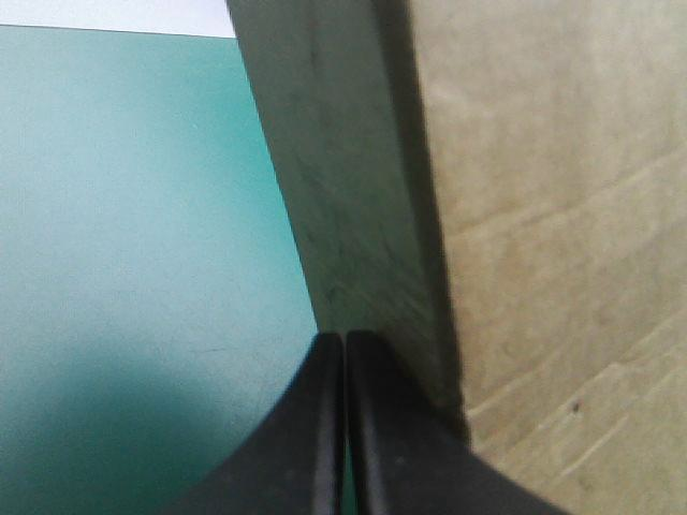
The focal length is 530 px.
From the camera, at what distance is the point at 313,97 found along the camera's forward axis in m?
0.102

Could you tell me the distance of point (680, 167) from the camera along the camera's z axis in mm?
100

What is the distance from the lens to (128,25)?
2.199 ft

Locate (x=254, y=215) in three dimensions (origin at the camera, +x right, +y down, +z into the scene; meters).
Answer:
(-0.090, -0.017, 0.567)

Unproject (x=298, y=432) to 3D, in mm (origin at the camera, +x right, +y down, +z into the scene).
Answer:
(-6, 29, 77)

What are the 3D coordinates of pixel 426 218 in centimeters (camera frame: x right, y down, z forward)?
(1.2, -0.2, 7.4)

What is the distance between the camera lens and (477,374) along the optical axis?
0.086 meters

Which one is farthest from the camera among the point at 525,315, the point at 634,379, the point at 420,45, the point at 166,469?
the point at 166,469

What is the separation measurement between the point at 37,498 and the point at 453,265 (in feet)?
0.990

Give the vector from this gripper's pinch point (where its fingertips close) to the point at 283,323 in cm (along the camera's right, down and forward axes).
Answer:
(-5.3, 5.4, 37.1)

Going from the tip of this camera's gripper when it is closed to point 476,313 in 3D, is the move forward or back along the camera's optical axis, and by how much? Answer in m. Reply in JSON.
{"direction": "back", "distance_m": 0.037}

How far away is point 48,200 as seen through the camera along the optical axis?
405 millimetres

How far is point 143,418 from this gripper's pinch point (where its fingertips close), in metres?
0.277

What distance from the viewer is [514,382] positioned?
0.303 feet

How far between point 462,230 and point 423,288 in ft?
0.037

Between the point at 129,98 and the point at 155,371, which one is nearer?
the point at 155,371

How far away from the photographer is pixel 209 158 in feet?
1.889

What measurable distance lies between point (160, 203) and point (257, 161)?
175mm

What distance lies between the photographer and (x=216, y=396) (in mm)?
395

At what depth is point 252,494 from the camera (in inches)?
2.44

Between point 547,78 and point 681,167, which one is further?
point 681,167

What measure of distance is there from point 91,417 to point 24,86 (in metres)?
0.299

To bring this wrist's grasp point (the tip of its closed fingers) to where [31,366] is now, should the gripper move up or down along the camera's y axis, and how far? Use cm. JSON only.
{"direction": "down", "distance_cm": 5.0}

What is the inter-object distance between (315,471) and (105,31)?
0.639 m

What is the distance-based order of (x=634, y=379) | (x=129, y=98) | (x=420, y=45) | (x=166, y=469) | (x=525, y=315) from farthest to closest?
1. (x=129, y=98)
2. (x=166, y=469)
3. (x=634, y=379)
4. (x=525, y=315)
5. (x=420, y=45)

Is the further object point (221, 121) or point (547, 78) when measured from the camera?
point (221, 121)

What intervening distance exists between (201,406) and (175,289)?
3.89 inches
